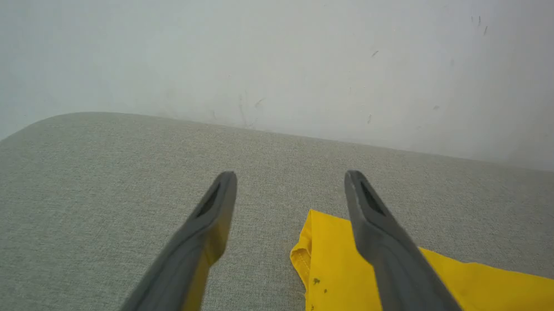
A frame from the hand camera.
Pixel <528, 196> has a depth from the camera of 31.8 cm.
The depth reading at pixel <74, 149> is 35.1 cm.
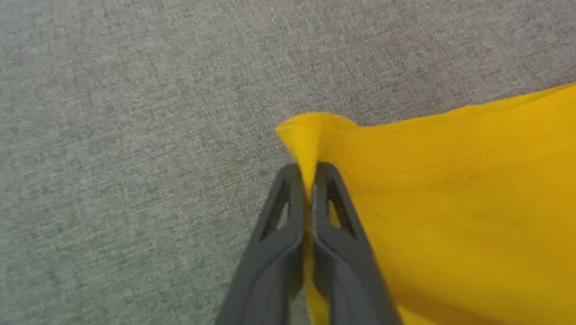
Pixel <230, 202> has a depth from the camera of 12.2 cm.
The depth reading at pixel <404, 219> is 11.5 cm.
